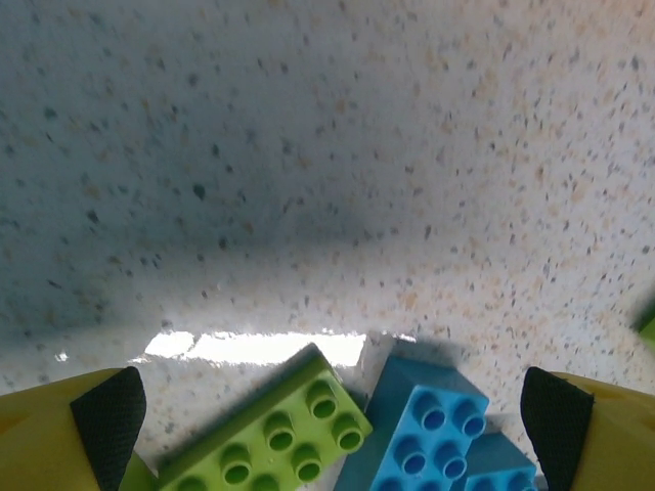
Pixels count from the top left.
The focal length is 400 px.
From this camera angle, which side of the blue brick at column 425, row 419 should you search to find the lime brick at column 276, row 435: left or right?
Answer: Left
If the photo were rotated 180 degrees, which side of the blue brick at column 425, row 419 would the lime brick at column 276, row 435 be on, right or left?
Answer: Right
